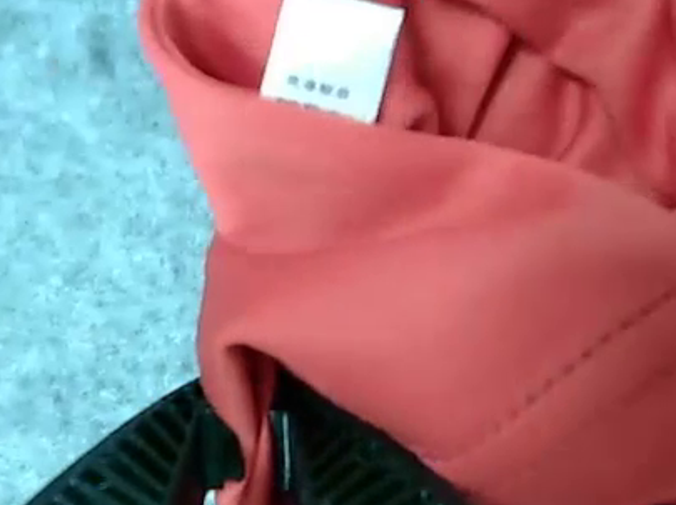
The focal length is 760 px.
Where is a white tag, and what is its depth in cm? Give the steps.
Pixel: (334, 50)
Endpoints: (273, 37), (391, 68)
Size in pixels = sqrt((391 - 273)^2 + (68 - 37)^2) = 122 px
Real size: about 1.7 cm
Depth = focal length * real size / size in pixels = 760 * 1.7 / 122 = 10.6 cm
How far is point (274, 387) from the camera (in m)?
0.120
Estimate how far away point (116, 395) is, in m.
0.147
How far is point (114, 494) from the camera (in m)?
0.096
